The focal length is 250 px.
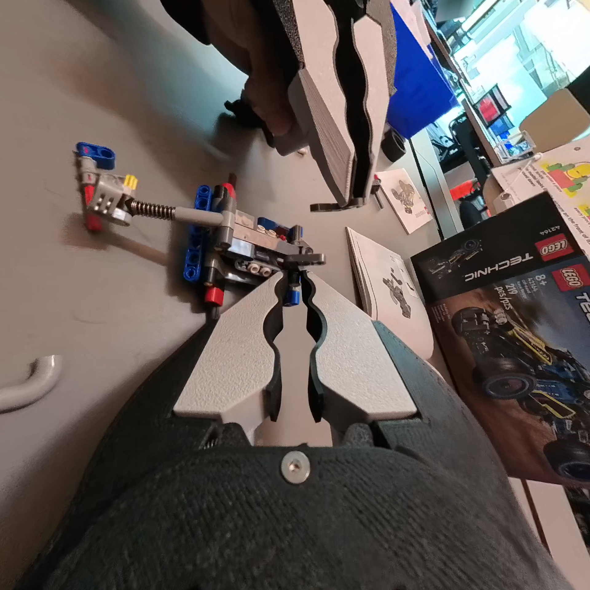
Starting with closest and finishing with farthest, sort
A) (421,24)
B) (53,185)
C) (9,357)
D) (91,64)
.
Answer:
(9,357) → (53,185) → (91,64) → (421,24)

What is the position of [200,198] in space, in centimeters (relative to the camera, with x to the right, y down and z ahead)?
(-5.2, -5.3, 13.5)

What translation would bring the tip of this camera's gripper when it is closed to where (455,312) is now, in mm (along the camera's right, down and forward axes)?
(186, 35, 134)

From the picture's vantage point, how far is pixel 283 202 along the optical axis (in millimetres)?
217

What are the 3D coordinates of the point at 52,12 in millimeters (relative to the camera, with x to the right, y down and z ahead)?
(-143, -166, 145)

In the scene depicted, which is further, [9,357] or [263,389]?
[9,357]

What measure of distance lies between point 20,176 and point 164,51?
16.0 cm

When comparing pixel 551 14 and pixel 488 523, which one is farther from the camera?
pixel 551 14

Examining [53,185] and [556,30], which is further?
[556,30]

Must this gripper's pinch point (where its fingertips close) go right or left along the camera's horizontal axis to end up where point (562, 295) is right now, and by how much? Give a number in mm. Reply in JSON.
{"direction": "right", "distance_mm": 240}

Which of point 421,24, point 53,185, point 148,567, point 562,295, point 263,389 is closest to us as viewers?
point 148,567

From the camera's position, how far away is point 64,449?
91mm

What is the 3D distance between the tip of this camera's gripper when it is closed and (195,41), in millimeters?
235

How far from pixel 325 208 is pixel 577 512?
7.713ft

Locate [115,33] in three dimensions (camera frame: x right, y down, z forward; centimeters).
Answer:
(-12.2, -17.8, 16.8)

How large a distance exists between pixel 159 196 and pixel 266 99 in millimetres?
100

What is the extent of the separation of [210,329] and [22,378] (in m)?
0.071

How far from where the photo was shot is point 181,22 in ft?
0.548

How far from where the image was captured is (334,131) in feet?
0.406

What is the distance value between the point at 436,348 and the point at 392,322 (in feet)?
0.358

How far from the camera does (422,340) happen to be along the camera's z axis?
10.08 inches

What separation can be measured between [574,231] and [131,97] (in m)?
0.491

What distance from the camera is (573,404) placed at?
21.7 centimetres

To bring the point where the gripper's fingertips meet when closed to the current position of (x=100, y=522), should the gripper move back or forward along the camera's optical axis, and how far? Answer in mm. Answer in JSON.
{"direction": "back", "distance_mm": 110}

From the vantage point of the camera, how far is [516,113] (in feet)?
13.584

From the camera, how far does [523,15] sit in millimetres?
4004

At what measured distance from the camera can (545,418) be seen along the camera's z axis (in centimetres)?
23.1
